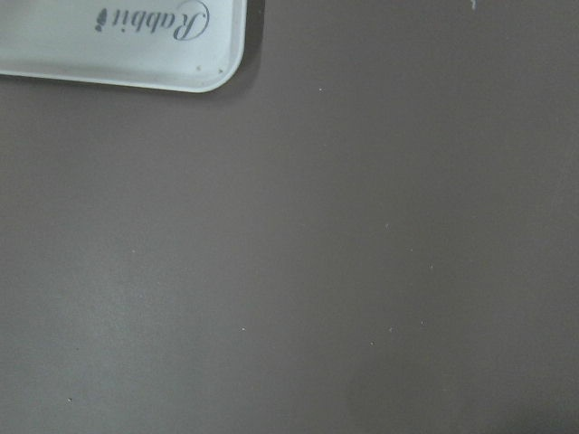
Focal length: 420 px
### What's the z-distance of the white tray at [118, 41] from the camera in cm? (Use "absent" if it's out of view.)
30.6 centimeters.

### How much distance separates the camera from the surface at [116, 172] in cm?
33.8 centimeters.

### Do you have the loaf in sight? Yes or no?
No.

